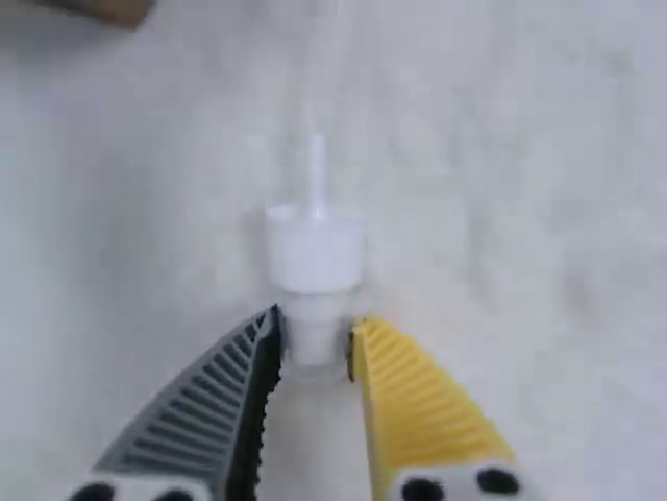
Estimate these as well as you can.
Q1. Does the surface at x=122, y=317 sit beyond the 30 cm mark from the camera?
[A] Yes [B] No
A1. B

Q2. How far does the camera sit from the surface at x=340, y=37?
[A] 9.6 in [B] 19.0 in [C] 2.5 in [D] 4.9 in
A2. D

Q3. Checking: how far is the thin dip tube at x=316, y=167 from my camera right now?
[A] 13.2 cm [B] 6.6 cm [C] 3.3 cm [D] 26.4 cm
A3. A

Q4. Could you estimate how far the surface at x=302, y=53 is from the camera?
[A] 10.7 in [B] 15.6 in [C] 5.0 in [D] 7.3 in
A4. C

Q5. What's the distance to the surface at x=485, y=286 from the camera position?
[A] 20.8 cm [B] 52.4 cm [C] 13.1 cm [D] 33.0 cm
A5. C

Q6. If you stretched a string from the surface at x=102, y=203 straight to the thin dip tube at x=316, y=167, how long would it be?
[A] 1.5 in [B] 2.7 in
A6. B

